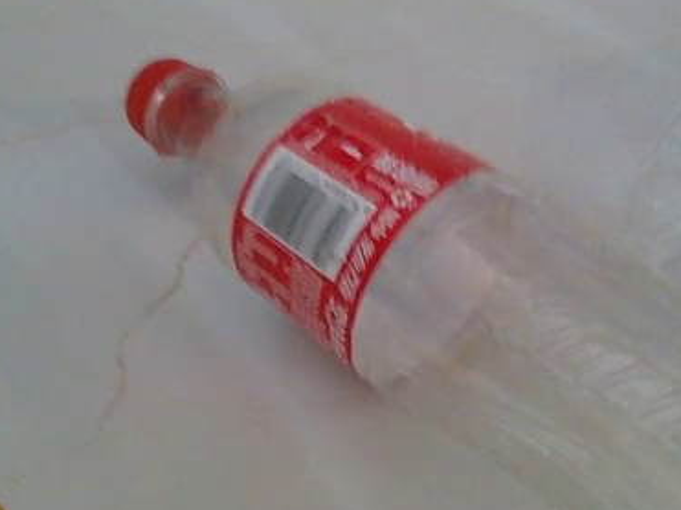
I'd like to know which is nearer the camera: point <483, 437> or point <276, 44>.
point <483, 437>

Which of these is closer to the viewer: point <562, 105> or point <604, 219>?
point <604, 219>

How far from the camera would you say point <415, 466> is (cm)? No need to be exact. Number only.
18

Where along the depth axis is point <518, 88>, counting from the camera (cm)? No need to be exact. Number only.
28

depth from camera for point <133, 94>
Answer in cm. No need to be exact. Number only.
23

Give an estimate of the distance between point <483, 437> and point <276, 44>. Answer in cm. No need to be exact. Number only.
21

